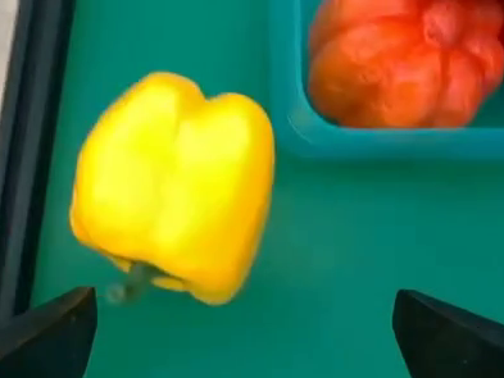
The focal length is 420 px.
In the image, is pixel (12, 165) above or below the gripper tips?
above
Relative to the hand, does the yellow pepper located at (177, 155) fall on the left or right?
left
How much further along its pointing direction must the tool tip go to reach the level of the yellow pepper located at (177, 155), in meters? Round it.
0.03 meters
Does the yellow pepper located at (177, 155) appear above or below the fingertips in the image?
above
